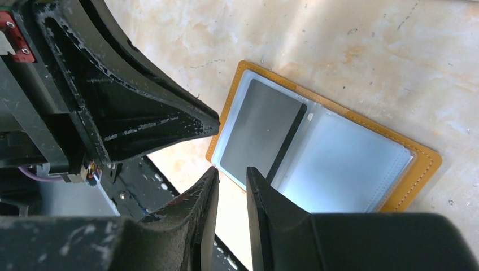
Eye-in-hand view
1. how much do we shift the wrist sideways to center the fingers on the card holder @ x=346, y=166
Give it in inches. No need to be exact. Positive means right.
3
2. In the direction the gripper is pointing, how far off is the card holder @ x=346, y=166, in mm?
8
